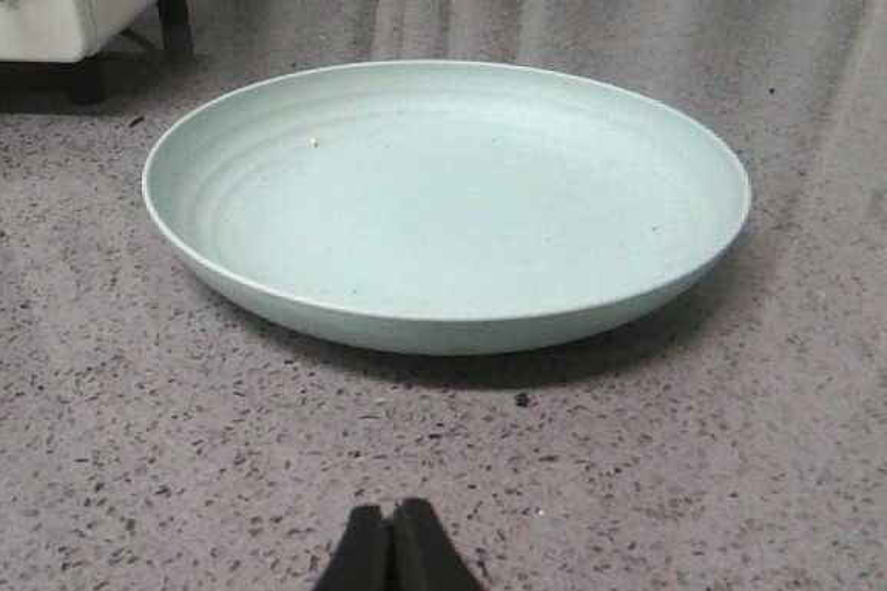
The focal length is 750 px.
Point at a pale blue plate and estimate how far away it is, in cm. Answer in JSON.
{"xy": [401, 207], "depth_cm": 28.0}
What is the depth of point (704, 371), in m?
0.211
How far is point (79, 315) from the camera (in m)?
0.231
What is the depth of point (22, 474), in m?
0.180
